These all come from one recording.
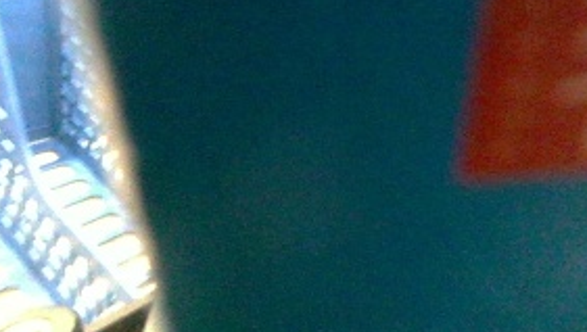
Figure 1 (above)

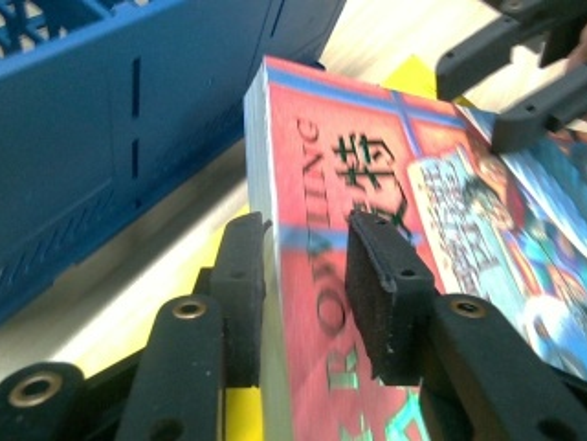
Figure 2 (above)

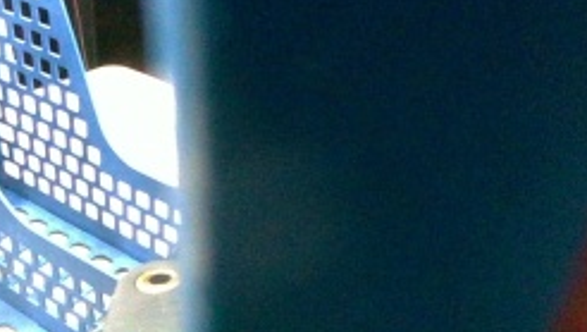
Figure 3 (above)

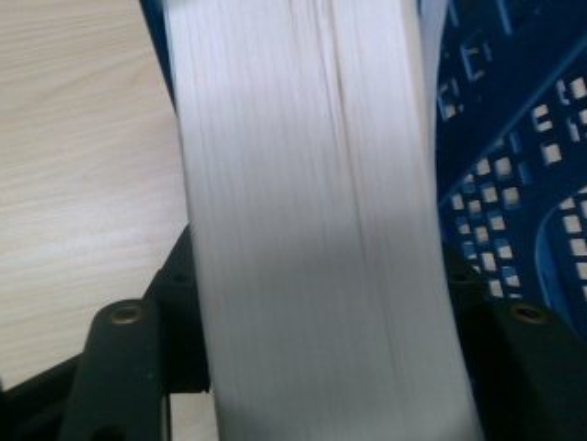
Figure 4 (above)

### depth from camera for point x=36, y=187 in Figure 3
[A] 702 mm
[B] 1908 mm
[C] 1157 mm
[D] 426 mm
[D] 426 mm

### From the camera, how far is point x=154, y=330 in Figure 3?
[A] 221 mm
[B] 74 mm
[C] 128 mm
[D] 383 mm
[B] 74 mm

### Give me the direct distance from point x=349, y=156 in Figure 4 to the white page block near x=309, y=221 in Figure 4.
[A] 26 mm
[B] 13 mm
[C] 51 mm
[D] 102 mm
[B] 13 mm

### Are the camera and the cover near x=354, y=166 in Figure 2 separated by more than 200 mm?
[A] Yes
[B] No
[B] No

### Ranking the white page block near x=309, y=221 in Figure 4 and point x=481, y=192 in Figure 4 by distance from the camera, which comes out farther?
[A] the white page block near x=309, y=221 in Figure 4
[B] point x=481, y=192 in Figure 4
[B] point x=481, y=192 in Figure 4

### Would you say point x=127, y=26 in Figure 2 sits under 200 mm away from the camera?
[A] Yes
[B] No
[A] Yes

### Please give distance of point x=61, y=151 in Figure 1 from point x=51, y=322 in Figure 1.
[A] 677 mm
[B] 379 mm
[B] 379 mm

